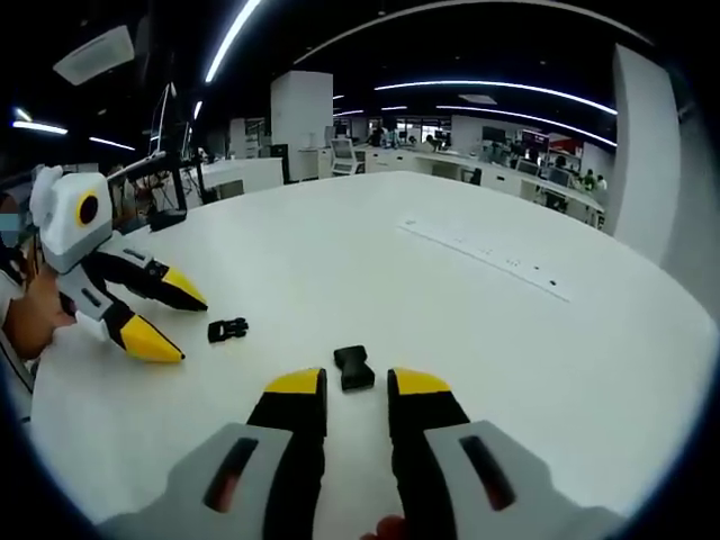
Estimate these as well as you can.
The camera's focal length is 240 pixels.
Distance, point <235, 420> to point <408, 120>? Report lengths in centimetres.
605.4 centimetres
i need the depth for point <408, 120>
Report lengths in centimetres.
476.3 centimetres
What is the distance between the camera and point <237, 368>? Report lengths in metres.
0.131 metres
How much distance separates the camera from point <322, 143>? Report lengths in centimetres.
418.0 centimetres
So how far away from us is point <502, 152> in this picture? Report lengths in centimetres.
379.3 centimetres
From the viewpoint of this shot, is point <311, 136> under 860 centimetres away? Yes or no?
yes
